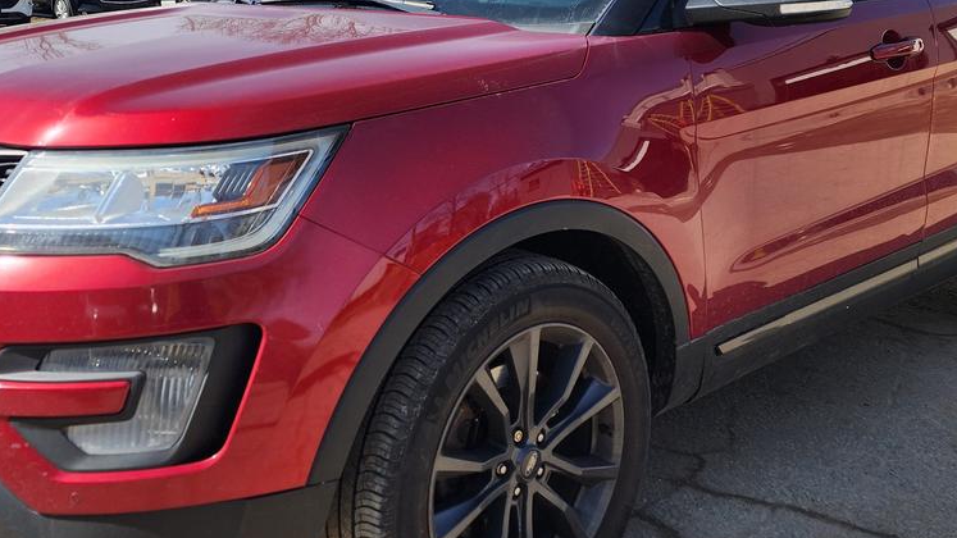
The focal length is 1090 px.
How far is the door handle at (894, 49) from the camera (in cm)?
278.8
